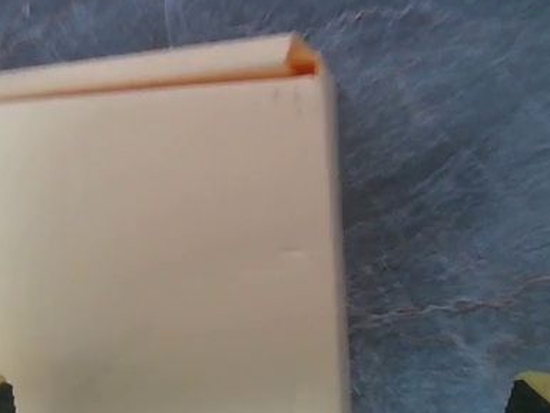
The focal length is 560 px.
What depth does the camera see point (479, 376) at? The distance between the camera and point (479, 376) comes out to 129 millimeters.
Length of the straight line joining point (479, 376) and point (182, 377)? The distance from point (479, 376) to point (182, 377) is 67 millimeters.
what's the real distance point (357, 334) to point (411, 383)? Taking depth into account, point (357, 334) and point (411, 383) are 16 millimeters apart.
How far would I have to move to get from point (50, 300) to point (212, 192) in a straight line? The direct distance between point (50, 300) and point (212, 192) works out to 48 millimeters.
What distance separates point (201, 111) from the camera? In camera coordinates, point (201, 111) has a depth of 126 millimeters.
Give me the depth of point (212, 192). Looking through the camera, point (212, 192) is about 125 millimeters away.
